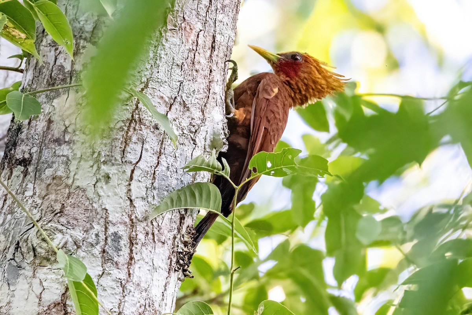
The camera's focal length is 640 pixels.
Taking depth into account, point [187, 50] and the green leaf @ [286, 163] are 15 cm apart.
The distance from the camera to the green leaf @ [286, 163] exceeds that to point [468, 113] by 20 cm.
From the lens, point [467, 209] is about 39 cm away.
